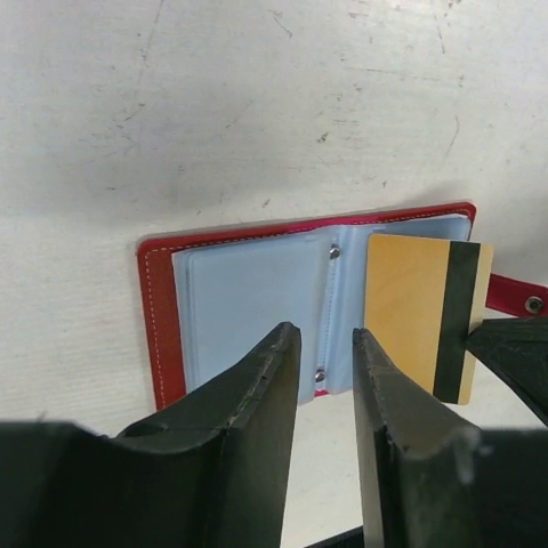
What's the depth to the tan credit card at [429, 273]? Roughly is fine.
Approximately 221 mm.
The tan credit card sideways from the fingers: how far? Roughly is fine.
44 mm right.
